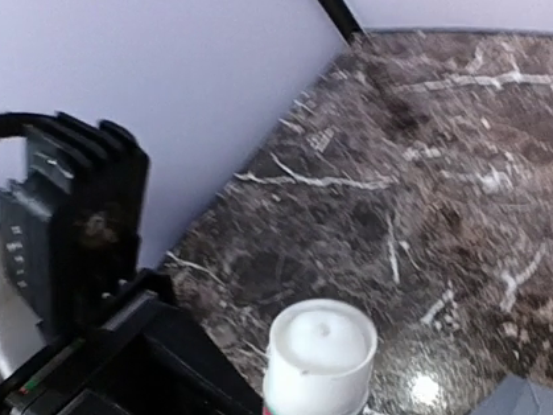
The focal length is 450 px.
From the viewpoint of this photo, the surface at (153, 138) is 68 cm away.
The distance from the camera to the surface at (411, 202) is 47 cm.
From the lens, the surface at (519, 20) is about 53 cm away.
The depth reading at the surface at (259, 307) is 50 cm.
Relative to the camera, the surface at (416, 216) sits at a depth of 45 cm.
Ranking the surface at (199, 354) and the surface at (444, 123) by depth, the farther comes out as the surface at (444, 123).
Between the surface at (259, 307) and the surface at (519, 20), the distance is 52 cm.
